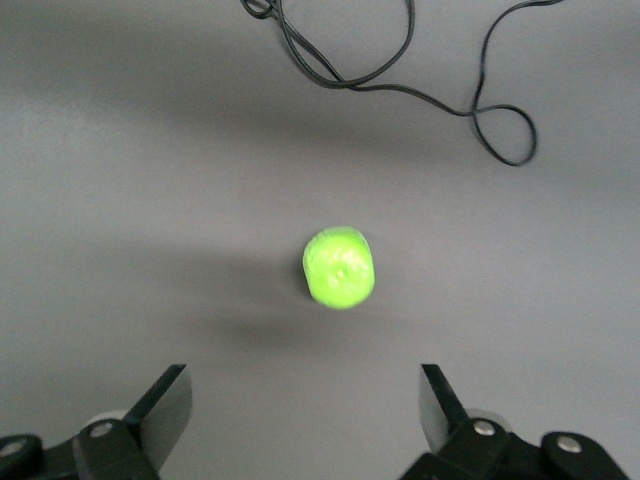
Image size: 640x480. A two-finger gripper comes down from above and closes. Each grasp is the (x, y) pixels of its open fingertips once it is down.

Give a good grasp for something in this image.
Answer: [[294, 271], [381, 262]]

